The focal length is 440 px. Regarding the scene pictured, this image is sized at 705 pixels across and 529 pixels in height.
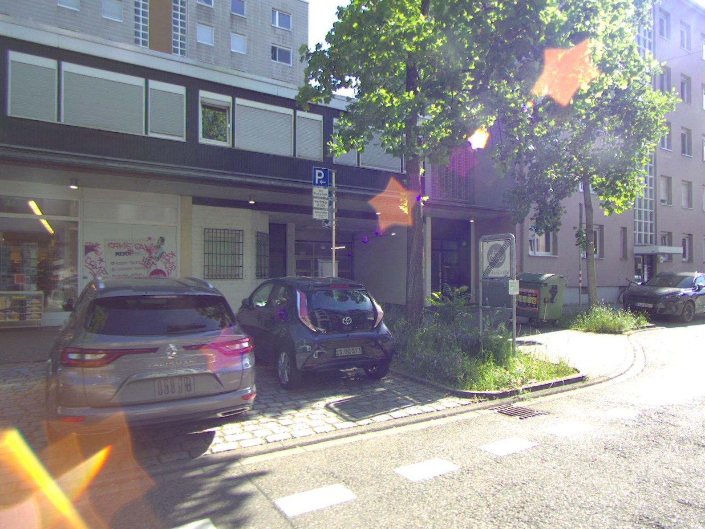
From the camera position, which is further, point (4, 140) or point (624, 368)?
point (4, 140)

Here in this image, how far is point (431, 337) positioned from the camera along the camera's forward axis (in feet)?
26.0

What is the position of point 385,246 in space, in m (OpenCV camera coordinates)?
(1.42, -0.75, 19.60)

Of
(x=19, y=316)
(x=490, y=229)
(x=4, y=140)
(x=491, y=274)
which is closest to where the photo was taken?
(x=491, y=274)

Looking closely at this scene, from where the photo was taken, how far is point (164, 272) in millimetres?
12260

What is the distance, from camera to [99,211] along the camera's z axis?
11406mm

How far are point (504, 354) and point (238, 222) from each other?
912cm

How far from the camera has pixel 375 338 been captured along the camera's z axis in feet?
20.0

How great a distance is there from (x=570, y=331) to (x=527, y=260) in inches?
261

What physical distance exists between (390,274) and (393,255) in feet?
2.57

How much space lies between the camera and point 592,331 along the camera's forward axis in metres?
11.7

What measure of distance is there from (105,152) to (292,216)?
645 centimetres

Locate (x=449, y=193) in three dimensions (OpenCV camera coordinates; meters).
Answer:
(4.01, -2.85, 18.44)

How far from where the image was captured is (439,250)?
18.8m

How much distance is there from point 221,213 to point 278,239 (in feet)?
13.7

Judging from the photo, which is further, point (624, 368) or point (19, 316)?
point (19, 316)

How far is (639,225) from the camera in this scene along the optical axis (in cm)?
2264

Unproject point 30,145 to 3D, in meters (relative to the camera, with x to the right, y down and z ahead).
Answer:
(-8.06, -2.84, 10.58)

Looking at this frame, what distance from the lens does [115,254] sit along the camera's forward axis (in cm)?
1158

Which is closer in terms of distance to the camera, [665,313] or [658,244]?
[665,313]

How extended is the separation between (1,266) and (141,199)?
11.9 ft

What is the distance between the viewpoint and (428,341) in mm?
7303

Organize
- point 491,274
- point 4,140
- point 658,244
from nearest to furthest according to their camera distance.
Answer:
point 491,274 → point 4,140 → point 658,244
